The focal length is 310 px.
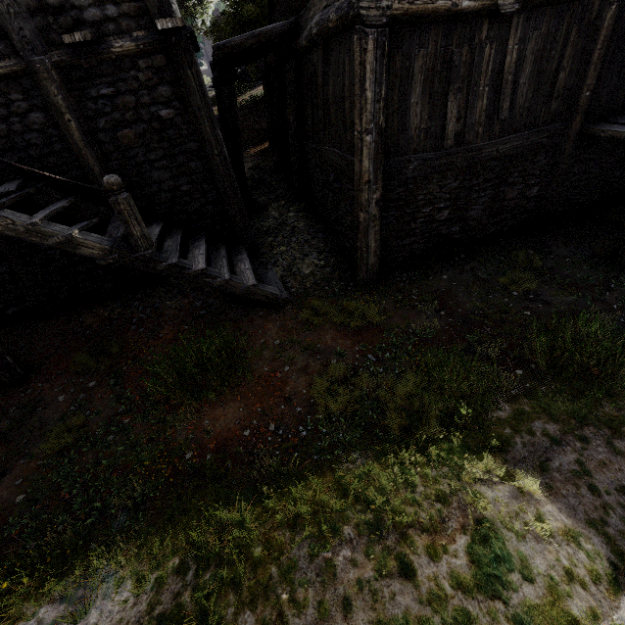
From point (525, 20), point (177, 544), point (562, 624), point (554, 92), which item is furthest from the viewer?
point (554, 92)

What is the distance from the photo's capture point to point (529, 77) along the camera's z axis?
20.7ft

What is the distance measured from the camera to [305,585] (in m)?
3.19

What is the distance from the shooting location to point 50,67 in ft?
18.7

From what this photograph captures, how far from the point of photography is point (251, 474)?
4237 millimetres

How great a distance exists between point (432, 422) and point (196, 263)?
532cm

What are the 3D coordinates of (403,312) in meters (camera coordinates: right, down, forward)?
(1.91, 0.01, 6.61)

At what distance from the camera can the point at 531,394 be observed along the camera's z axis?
4653 millimetres

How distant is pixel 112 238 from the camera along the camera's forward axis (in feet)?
20.3

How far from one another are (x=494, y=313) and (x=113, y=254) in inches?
290

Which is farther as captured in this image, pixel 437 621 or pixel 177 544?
pixel 177 544

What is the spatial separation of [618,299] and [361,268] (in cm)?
493

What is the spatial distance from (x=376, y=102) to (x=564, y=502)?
250 inches

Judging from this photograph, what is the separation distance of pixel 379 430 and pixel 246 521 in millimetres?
2121

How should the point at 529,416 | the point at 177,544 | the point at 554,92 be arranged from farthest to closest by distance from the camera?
the point at 554,92 → the point at 529,416 → the point at 177,544

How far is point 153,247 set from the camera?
601 centimetres

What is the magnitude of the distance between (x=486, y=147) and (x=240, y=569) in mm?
8409

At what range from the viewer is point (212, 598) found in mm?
3198

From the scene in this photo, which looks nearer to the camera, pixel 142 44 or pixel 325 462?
pixel 325 462

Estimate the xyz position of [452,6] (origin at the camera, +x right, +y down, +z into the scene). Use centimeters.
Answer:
(232, -510, 523)

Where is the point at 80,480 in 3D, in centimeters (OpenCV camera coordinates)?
(-340, 246, 459)

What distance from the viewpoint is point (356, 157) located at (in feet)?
20.0

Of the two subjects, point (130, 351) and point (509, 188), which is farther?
point (509, 188)
